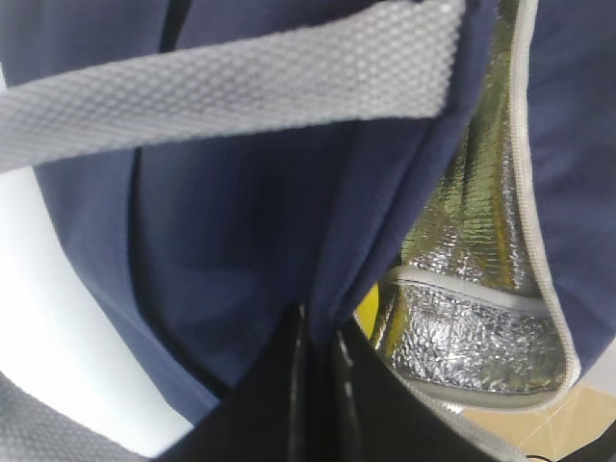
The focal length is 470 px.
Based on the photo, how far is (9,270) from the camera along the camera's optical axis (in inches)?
9.01

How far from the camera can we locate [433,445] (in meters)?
0.064

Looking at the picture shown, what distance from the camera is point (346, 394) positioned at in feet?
0.258

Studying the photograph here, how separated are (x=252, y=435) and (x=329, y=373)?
31mm

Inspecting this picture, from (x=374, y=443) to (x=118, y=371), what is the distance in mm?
229

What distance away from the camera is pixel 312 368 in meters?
0.097

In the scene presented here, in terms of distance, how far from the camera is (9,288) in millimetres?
230

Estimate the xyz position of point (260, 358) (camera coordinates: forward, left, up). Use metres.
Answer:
(0.090, 0.009, -0.027)

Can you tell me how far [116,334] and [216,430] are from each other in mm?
210

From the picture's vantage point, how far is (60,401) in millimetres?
246

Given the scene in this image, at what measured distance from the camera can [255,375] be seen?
8.4cm

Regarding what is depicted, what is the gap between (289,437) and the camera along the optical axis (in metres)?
0.066

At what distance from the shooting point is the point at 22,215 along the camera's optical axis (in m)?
0.227

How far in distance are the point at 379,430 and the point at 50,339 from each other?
0.224m

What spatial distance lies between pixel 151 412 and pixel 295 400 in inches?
8.90

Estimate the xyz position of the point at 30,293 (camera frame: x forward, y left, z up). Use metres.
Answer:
(0.234, 0.136, -0.038)

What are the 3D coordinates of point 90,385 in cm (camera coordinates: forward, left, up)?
(25.2, 11.5, -9.0)
